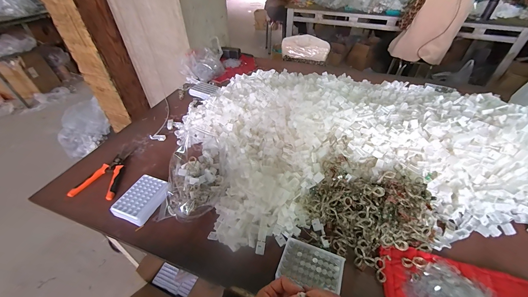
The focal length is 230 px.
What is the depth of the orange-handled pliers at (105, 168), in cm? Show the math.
Edges: (72, 197), (135, 147)
Actual span parallel to the image plane ~ 25.4 cm
Apparent span = sqrt((135 - 72)**2 + (197 - 147)**2) = 80 px
Depth = focal length * actual span / apparent span = 230 * 25.4 / 80 = 73.0 cm
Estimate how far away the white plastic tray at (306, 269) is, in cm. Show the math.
Edges: (281, 257), (342, 276)
Actual span parallel to the image plane ~ 14.0 cm
Apparent span = sqrt((342 - 281)**2 + (276 - 257)**2) = 64 px
Depth = focal length * actual span / apparent span = 230 * 14.0 / 64 = 50.3 cm
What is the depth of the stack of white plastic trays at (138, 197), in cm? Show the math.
Edges: (159, 179), (123, 219)
Actual span parallel to the image plane ~ 14.6 cm
Apparent span = sqrt((159 - 123)**2 + (219 - 179)**2) = 54 px
Depth = focal length * actual span / apparent span = 230 * 14.6 / 54 = 62.2 cm
